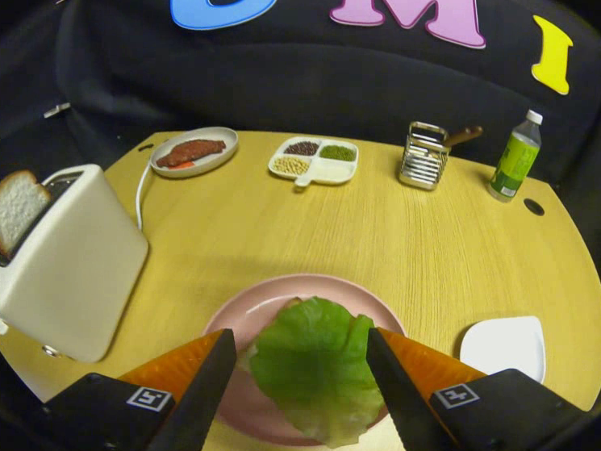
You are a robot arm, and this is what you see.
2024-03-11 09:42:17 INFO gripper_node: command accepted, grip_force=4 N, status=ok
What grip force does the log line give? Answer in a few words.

4 N

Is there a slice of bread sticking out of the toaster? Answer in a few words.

Yes, there is.

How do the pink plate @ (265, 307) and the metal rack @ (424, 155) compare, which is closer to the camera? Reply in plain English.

The nearer to the camera, of the pink plate @ (265, 307) and the metal rack @ (424, 155), is the pink plate.

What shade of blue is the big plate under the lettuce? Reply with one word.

Pink

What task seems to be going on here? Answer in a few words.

Making a sandwich

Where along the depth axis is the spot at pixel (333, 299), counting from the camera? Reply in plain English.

The distance between the lens and the spot at pixel (333, 299) is 272 millimetres.

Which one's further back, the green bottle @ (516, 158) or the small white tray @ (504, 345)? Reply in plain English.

Looking at the green bottle @ (516, 158) and the small white tray @ (504, 345), the one further back is the green bottle.

